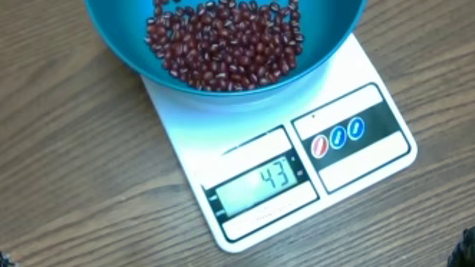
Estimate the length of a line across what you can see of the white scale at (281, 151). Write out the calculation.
Real size ≈ 15.1 cm
Edge pixels: (184, 168), (379, 77)
Size in pixels = √((379 - 184)² + (168 - 77)²) = 215 px
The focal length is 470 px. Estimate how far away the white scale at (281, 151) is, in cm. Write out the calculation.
Distance from the camera = focal length × real size / size in pixels = 470 × 15.1 / 215 = 33.0 cm
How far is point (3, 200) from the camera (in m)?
0.33
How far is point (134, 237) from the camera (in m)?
0.32
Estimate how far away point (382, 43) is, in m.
0.36
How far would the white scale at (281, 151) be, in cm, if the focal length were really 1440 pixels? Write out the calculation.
Distance from the camera = focal length × real size / size in pixels = 1440 × 15.1 / 215 = 101.1 cm
